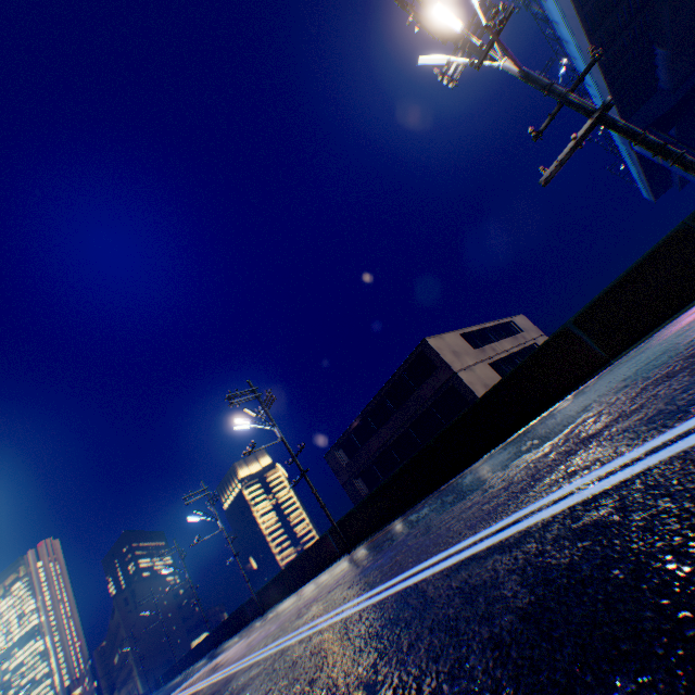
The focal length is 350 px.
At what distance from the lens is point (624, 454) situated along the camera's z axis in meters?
2.03

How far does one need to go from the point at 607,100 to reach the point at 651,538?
30.2 feet

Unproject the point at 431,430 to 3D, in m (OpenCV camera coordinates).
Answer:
(5.97, 5.89, 24.64)

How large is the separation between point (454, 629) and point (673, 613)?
100 cm

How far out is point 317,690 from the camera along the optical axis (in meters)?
2.09

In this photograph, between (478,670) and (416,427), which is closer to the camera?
(478,670)

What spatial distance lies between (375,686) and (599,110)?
9.90 metres

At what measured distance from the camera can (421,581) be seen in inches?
104

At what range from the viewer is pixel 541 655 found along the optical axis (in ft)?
3.31

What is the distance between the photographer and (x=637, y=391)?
3.34 meters

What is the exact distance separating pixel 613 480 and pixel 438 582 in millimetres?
1290

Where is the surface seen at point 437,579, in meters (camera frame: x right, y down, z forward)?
(0.62, 1.61, 2.42)

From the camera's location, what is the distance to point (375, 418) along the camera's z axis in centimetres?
2822

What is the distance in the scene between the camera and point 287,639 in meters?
4.92

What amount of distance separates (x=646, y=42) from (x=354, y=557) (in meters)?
38.4

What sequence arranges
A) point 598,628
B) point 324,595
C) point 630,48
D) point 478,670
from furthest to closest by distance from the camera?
point 630,48 > point 324,595 > point 478,670 > point 598,628

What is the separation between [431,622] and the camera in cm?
179

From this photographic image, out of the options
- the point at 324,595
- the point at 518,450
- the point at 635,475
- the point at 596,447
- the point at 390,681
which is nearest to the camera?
the point at 390,681

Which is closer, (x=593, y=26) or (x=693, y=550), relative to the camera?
(x=693, y=550)

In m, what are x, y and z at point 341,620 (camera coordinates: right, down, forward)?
(-0.06, 2.70, 3.44)

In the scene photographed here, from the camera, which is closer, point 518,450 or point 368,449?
point 518,450

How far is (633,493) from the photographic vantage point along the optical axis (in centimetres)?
151

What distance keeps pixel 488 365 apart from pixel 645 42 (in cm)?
2563
